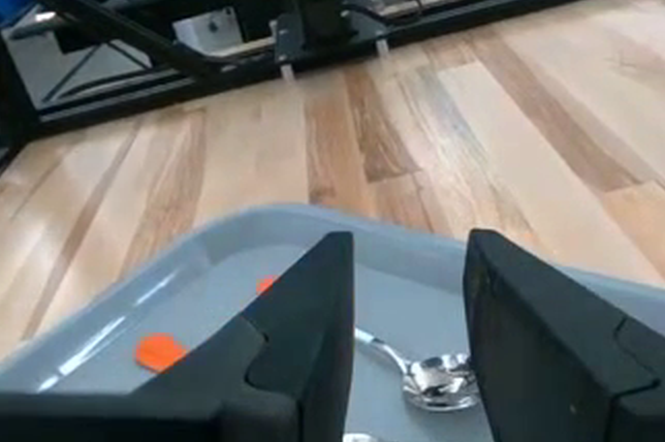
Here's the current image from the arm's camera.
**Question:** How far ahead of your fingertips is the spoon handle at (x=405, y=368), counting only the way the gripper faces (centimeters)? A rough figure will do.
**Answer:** 16

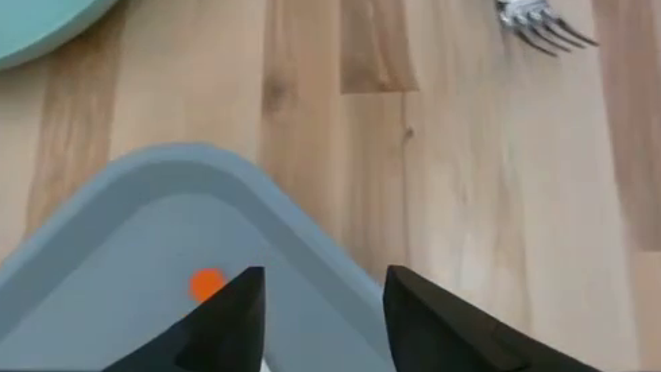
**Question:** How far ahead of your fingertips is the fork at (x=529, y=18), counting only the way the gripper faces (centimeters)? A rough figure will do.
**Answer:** 16

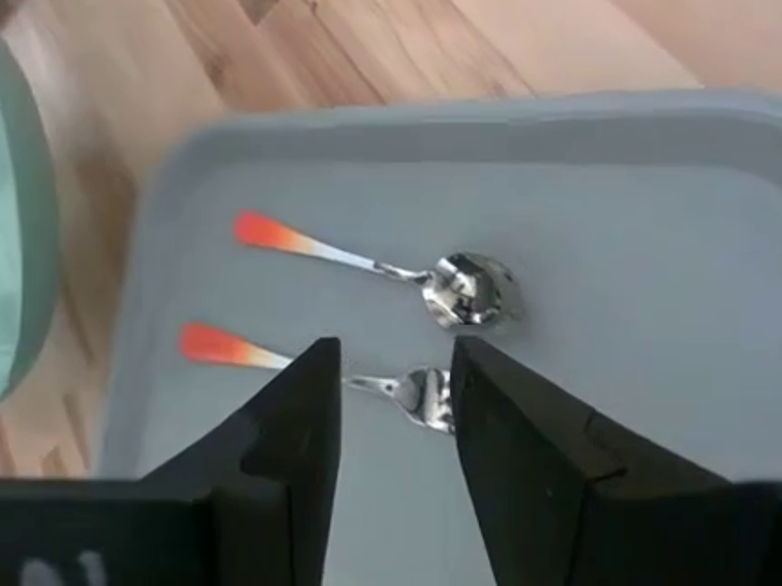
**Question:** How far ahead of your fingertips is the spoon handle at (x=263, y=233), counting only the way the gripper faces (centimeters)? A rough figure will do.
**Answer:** 21

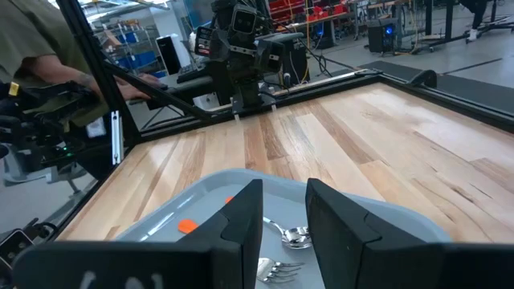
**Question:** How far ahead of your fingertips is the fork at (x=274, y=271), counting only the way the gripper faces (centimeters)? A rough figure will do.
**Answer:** 11

